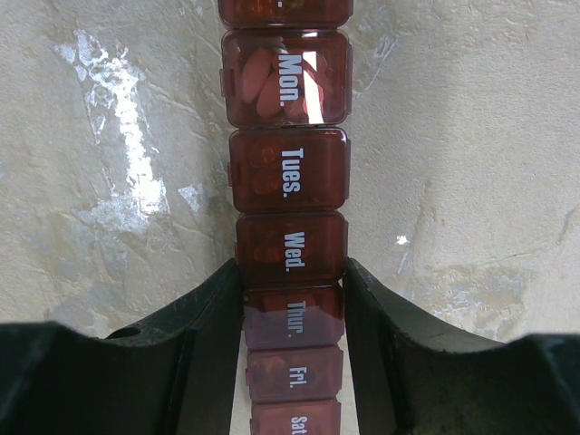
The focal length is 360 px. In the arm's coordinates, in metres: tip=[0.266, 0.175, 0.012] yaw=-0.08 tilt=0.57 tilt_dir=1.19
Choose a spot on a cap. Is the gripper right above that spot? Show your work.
Cap: pixel (294, 248)
Spot straight below the gripper: (293, 265)
Offset right in the picture: about -0.002 m
Offset up in the picture: about 0.016 m
Picture right, in the arm's axes = (cos(yaw), sin(yaw)) = (cos(-0.08), sin(-0.08)) = (0.997, -0.080)
Picture up, in the arm's axes = (-sin(yaw), cos(yaw)) = (0.080, 0.997)
Move = offset right * picture right + offset up * picture up = -0.002 * (0.997, -0.080) + 0.016 * (0.080, 0.997) = (-0.001, 0.016) m
Target = tip + move = (0.266, 0.175) + (-0.001, 0.016) = (0.265, 0.191) m
Length of the move = sqrt((-0.001)^2 + 0.016^2) = 0.016 m
Lined up (within 0.02 m)? 0.016 < 0.02, so yes
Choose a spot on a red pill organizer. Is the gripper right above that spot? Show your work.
Red pill organizer: pixel (285, 77)
Spot straight below the gripper: (293, 265)
Offset right in the picture: about -0.006 m
Offset up in the picture: about 0.073 m
Picture right, in the arm's axes = (cos(yaw), sin(yaw)) = (cos(-0.08), sin(-0.08)) = (0.997, -0.080)
Picture up, in the arm's axes = (-sin(yaw), cos(yaw)) = (0.080, 0.997)
Move = offset right * picture right + offset up * picture up = -0.006 * (0.997, -0.080) + 0.073 * (0.080, 0.997) = (0.000, 0.073) m
Target = tip + move = (0.266, 0.175) + (0.000, 0.073) = (0.266, 0.248) m
Length of the move = sqrt(0.000^2 + 0.073^2) = 0.073 m
Lined up (within 0.02 m)? 0.073 >= 0.02, so no
